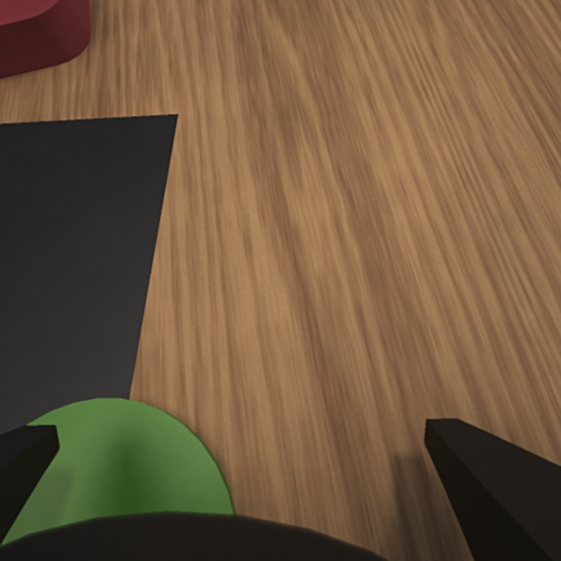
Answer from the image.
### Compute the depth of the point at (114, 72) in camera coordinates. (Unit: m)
0.202

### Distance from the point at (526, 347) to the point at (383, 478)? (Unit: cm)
6.2

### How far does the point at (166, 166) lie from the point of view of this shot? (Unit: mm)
174

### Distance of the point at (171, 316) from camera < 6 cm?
no

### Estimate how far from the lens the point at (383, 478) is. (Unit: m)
0.119

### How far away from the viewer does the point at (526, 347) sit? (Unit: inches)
5.1

